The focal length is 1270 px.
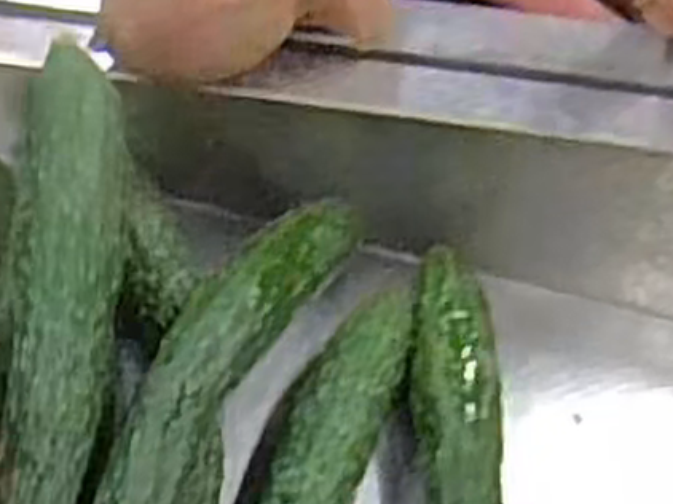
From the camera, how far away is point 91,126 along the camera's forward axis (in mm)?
428

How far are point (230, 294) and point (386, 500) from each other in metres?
0.102

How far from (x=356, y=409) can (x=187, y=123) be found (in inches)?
5.52

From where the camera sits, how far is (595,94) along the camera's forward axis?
19.78 inches

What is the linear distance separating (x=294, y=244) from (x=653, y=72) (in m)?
0.154

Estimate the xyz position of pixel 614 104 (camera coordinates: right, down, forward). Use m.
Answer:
(0.105, -0.056, 0.499)

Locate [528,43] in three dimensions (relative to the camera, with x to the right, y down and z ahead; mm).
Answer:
(74, -81, 508)

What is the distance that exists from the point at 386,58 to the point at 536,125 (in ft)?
0.214

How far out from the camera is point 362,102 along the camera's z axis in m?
0.498

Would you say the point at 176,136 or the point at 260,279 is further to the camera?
the point at 176,136

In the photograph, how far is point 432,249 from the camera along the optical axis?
525 millimetres

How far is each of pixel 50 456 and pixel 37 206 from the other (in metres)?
0.085

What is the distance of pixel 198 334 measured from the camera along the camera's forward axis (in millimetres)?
445

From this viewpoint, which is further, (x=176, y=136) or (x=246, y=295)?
(x=176, y=136)

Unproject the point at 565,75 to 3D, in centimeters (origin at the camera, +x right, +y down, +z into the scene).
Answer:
(8.8, -6.8, 50.9)

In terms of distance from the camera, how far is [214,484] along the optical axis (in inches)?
17.85

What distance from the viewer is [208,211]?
526 mm

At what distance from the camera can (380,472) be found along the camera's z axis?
49.5 centimetres

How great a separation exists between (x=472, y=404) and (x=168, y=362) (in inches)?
4.75

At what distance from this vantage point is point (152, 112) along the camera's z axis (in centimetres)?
51.5
